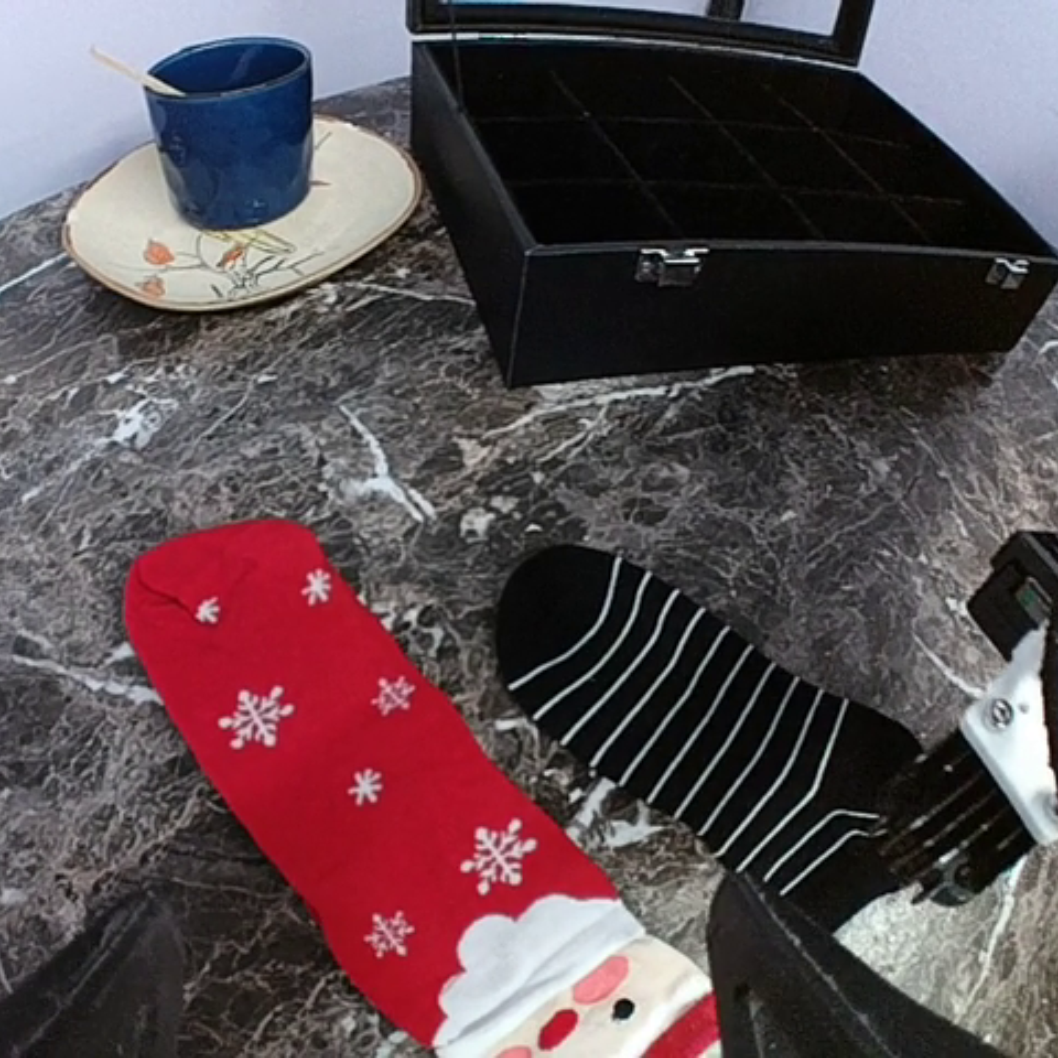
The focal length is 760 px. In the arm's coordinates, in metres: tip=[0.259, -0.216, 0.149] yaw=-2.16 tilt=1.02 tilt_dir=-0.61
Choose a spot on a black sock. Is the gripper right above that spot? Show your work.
Black sock: pixel (772, 765)
Where the gripper would land: (426, 964)
Error right in the picture ≈ 0.122 m
Error up in the picture ≈ 0.059 m
Picture right, in the arm's axes = (cos(yaw), sin(yaw)) = (cos(-2.16), sin(-2.16)) = (-0.556, -0.831)
Picture up, in the arm's axes = (-sin(yaw), cos(yaw)) = (0.831, -0.556)
Move = error right × picture right + error up × picture up = 0.122 × (-0.556, -0.831) + 0.059 × (0.831, -0.556) = (-0.019, -0.134) m
Target = tip + move = (0.259, -0.216) + (-0.019, -0.134) = (0.240, -0.350) m
Distance to move = √((-0.019)² + (-0.134)²) = 0.135 m
Lined up (within 0.02 m)? 0.135 ≥ 0.02, so no
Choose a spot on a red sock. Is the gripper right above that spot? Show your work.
Red sock: pixel (455, 902)
Where the gripper would land: (426, 964)
Error right in the picture ≈ 0.010 m
Error up in the picture ≈ 0.020 m
Picture right, in the arm's axes = (cos(yaw), sin(yaw)) = (cos(-2.16), sin(-2.16)) = (-0.556, -0.831)
Picture up, in the arm's axes = (-sin(yaw), cos(yaw)) = (0.831, -0.556)
Move = error right × picture right + error up × picture up = 0.010 × (-0.556, -0.831) + 0.020 × (0.831, -0.556) = (0.011, -0.019) m
Target = tip + move = (0.259, -0.216) + (0.011, -0.019) = (0.270, -0.235) m
Distance to move = √(0.011² + (-0.019)²) = 0.022 m
Lined up (within 0.02 m)? 0.022 ≥ 0.02, so no
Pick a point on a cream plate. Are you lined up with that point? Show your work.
Cream plate: pixel (126, 232)
Where the gripper would land: (426, 964)
Error right in the picture ≈ -0.168 m
Error up in the picture ≈ 0.350 m
Picture right, in the arm's axes = (cos(yaw), sin(yaw)) = (cos(-2.16), sin(-2.16)) = (-0.556, -0.831)
Picture up, in the arm's axes = (-sin(yaw), cos(yaw)) = (0.831, -0.556)
Move = error right × picture right + error up × picture up = -0.168 × (-0.556, -0.831) + 0.350 × (0.831, -0.556) = (0.384, -0.055) m
Target = tip + move = (0.259, -0.216) + (0.384, -0.055) = (0.643, -0.271) m
Distance to move = √(0.384² + (-0.055)²) = 0.388 m
Lined up (within 0.02 m)? 0.388 ≥ 0.02, so no
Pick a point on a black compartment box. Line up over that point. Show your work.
Black compartment box: pixel (675, 192)
Where the gripper would land: (426, 964)
Error right in the picture ≈ 0.129 m
Error up in the picture ≈ 0.330 m
Picture right, in the arm's axes = (cos(yaw), sin(yaw)) = (cos(-2.16), sin(-2.16)) = (-0.556, -0.831)
Picture up, in the arm's axes = (-sin(yaw), cos(yaw)) = (0.831, -0.556)
Move = error right × picture right + error up × picture up = 0.129 × (-0.556, -0.831) + 0.330 × (0.831, -0.556) = (0.203, -0.291) m
Target = tip + move = (0.259, -0.216) + (0.203, -0.291) = (0.462, -0.507) m
Distance to move = √(0.203² + (-0.291)²) = 0.355 m
Lined up before moving (within 0.02 m)? 0.355 ≥ 0.02, so no
